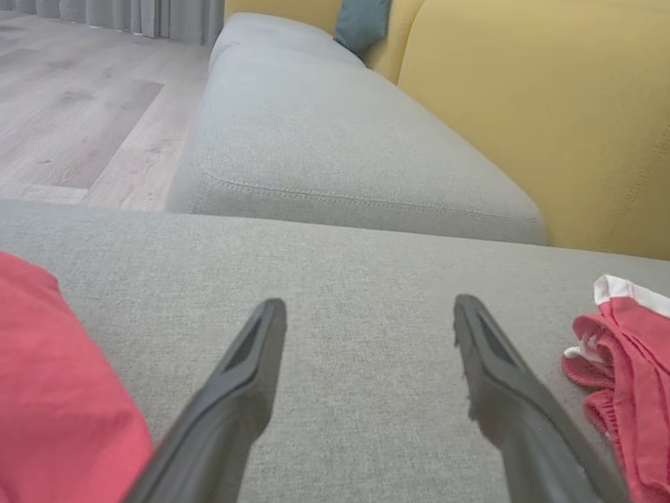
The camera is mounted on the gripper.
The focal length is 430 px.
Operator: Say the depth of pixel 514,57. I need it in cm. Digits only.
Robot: 86.9
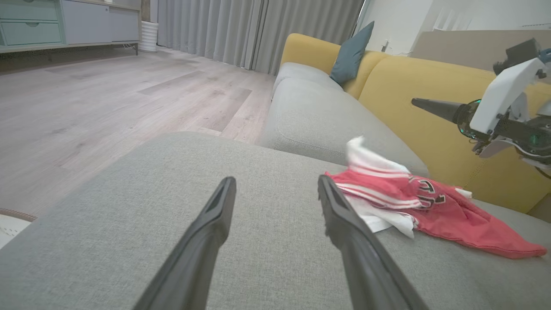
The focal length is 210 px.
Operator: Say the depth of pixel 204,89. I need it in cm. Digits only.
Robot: 193.5
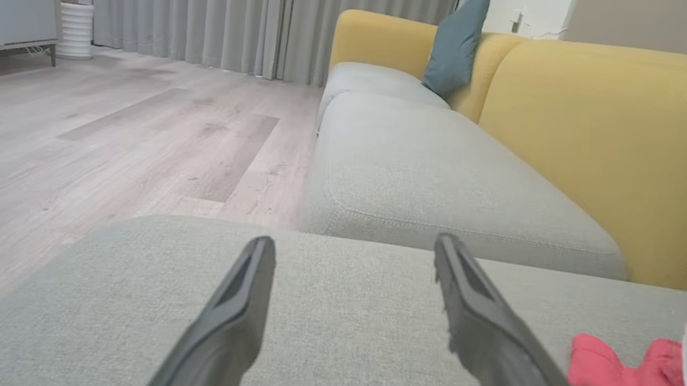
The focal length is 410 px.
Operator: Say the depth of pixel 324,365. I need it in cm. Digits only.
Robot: 28.2
